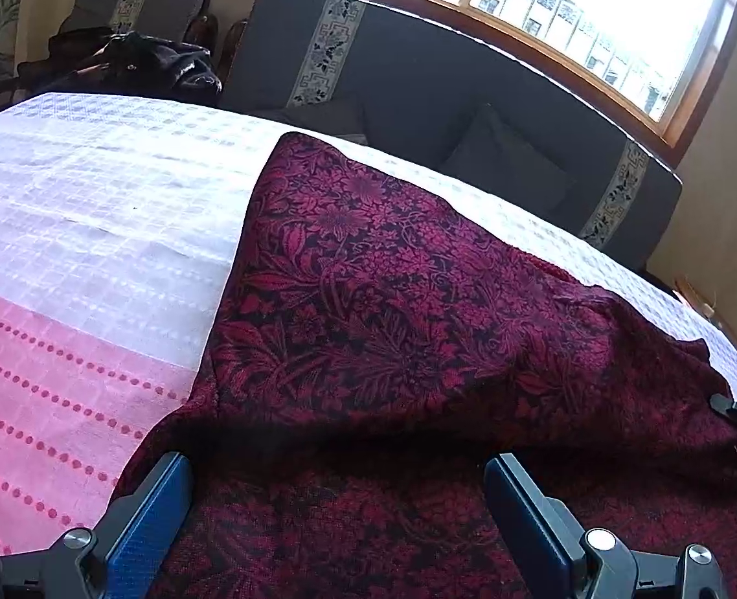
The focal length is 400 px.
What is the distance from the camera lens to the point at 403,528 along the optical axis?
11.0 cm

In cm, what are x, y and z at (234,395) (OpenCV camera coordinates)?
(-4.0, 2.8, 11.2)

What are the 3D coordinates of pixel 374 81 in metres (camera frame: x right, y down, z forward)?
(0.029, -0.639, 1.038)

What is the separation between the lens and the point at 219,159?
29.6cm

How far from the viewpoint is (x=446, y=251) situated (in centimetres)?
18.6

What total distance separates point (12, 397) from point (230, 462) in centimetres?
9.4

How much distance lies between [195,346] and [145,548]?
0.321 ft

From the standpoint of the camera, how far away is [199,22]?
97.1 centimetres

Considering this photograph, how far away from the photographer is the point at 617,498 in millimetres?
154

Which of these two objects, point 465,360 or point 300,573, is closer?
point 300,573

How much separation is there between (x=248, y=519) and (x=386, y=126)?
1.153 m

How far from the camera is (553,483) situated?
0.147 m

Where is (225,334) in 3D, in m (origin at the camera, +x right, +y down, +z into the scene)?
(-0.047, 0.011, 0.125)

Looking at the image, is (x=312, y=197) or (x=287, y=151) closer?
(x=312, y=197)

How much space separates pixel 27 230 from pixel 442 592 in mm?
269

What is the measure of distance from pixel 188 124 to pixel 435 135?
89.1 centimetres

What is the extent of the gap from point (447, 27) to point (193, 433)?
4.049ft

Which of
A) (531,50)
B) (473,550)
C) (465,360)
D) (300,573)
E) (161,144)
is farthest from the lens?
(531,50)

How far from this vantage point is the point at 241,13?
1033 mm

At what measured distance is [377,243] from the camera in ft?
0.551

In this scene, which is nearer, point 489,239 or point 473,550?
point 473,550

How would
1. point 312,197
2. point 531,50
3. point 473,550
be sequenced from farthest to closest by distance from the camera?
point 531,50 → point 312,197 → point 473,550

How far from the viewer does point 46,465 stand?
3.61 inches
